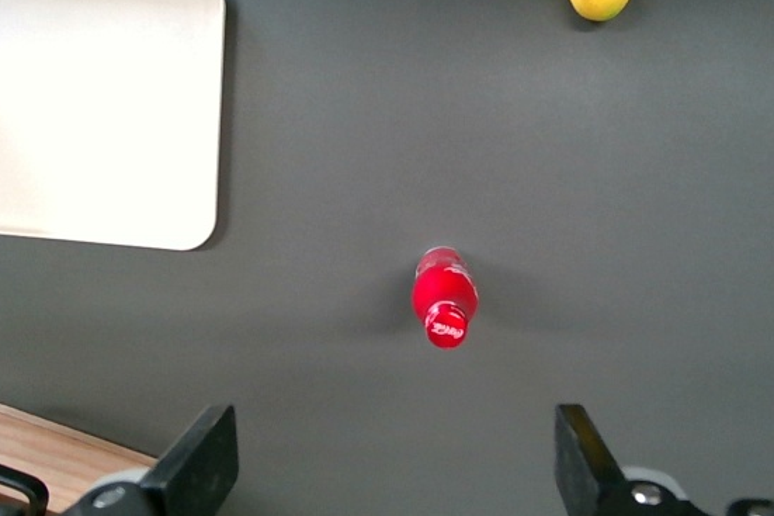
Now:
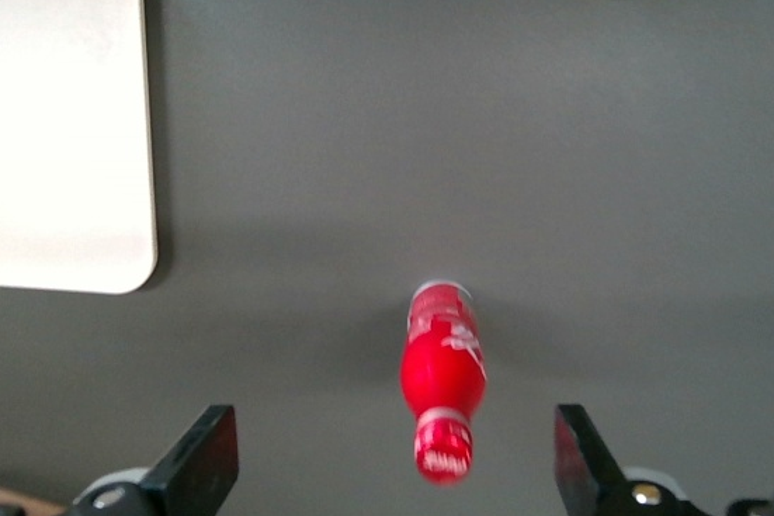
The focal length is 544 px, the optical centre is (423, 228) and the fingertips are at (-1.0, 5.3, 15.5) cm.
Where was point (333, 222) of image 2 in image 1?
[358, 198]
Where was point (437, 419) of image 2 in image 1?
[441, 305]
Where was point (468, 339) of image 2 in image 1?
[464, 271]
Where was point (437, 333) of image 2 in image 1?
[441, 265]
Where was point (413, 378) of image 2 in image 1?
[422, 294]
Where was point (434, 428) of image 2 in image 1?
[439, 309]
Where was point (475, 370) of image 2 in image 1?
[469, 288]
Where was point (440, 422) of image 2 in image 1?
[443, 305]
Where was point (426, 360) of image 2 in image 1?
[432, 280]
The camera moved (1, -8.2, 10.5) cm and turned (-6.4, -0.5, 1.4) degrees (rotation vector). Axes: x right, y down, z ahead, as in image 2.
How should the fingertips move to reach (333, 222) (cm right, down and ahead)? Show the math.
In image 1: (358, 198)
Lens distortion: small
With the camera's turn undone = (358, 198) rotated by (6.4, 0.5, -1.4) degrees = (361, 138)
Parallax in y = 138 - 222 = -84 px
Pixels from centre = 138 - 228 = -90 px
Depth = (focal length · move down - pixels from centre · move ahead) / parallax = (544 · (-8.2) - (-90) · 10.5) / (-84) = (-4460.8 - (-945)) / (-84) = -3515.8 / (-84) = 41.9 cm
Right of the camera = (x - centre x) · depth / focal length = (333 - 423) · 41.9 / 544 = -6.9 cm
Down from the camera = (y - centre y) · depth / focal length = (222 - 228) · 41.9 / 544 = -0.5 cm
From the fingertips = (right, down, depth) - fingertips = (-6.9, -0.5, 41.9) - (-1.0, 5.3, 15.5) = (-5.9, -5.8, 26.4) cm
Is that point where the fingertips would close? no
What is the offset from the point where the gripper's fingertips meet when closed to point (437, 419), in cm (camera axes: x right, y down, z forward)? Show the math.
In image 1: (441, 305)
Lens distortion: small
With the camera's turn undone = (441, 305) rotated by (6.4, 0.5, -1.4) degrees = (447, 243)
Parallax in y = 243 - 419 = -176 px
Pixels from centre = 243 - 228 = 15 px
Depth = (focal length · move down - pixels from centre · move ahead) / parallax = (544 · (-8.2) - 15 · 10.5) / (-176) = (-4460.8 - 157.5) / (-176) = -4618.3 / (-176) = 26.2 cm
Right of the camera = (x - centre x) · depth / focal length = (437 - 423) · 26.2 / 544 = 0.7 cm
Down from the camera = (y - centre y) · depth / focal length = (419 - 228) · 26.2 / 544 = 9.2 cm
From the fingertips = (right, down, depth) - fingertips = (0.7, 9.2, 26.2) - (-1.0, 5.3, 15.5) = (1.7, 3.9, 10.7) cm
Is that point where the fingertips would close? no
